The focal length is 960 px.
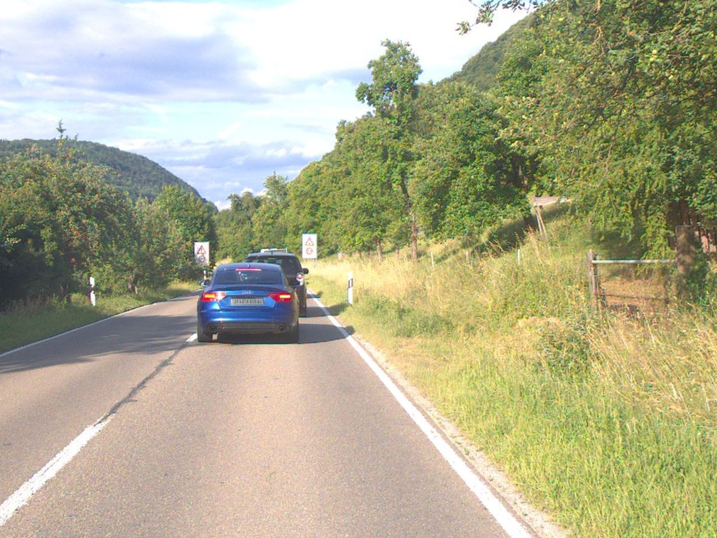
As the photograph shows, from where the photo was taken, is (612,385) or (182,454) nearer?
(182,454)

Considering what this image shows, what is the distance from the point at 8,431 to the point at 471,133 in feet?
94.2

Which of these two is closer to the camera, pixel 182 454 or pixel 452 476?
pixel 452 476

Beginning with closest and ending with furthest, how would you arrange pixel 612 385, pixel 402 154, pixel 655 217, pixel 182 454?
1. pixel 182 454
2. pixel 612 385
3. pixel 655 217
4. pixel 402 154

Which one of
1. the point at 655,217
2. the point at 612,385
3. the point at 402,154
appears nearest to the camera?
the point at 612,385

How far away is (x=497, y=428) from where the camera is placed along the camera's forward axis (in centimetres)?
816

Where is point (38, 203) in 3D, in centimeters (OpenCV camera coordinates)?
(-1047, -204, 3092)

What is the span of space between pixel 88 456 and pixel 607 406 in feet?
13.9

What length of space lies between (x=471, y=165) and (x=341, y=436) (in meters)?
29.3

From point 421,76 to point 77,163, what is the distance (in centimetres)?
1551

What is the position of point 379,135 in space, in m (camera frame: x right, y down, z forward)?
(0.89, -5.53, 41.57)

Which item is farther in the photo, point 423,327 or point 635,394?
point 423,327

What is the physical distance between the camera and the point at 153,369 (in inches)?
512

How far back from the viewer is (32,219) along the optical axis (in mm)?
30669

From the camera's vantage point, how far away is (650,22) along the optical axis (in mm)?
8240

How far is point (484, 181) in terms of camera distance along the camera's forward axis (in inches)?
1430

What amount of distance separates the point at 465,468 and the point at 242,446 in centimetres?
181

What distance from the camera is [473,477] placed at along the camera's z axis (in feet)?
22.6

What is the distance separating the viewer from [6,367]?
13691 mm

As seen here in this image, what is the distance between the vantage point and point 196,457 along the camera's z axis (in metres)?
7.32

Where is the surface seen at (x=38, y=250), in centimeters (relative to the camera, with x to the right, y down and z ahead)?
(-1085, -61, 3201)

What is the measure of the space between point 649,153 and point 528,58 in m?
15.9

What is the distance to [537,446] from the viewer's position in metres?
7.27
